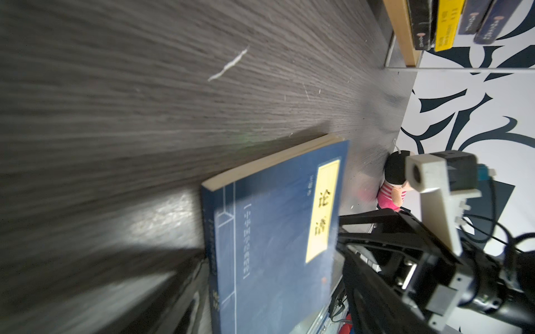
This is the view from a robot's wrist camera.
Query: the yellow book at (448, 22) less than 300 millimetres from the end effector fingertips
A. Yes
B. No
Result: A
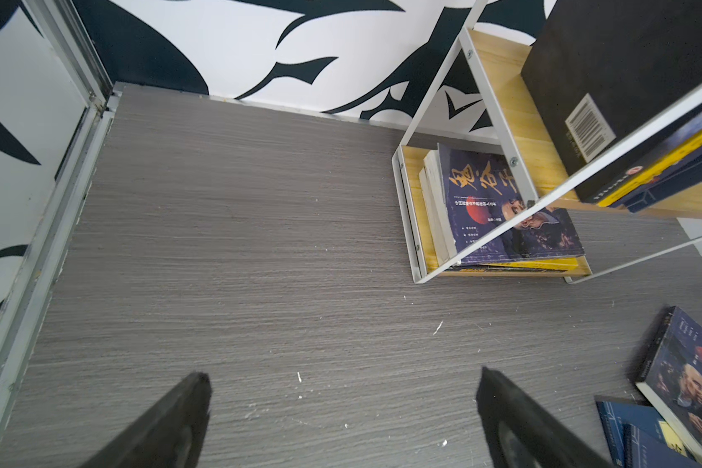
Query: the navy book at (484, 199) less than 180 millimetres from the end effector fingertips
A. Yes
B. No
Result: B
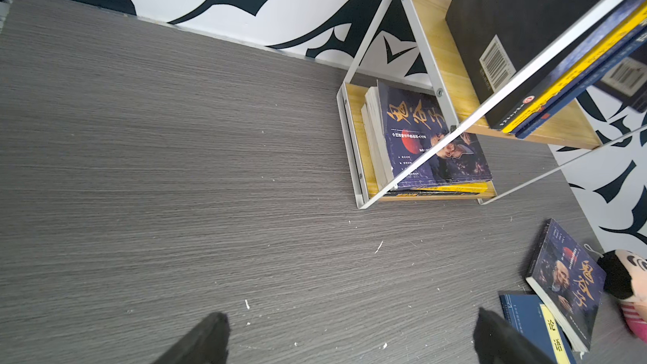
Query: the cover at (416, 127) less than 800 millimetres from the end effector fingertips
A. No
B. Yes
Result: B
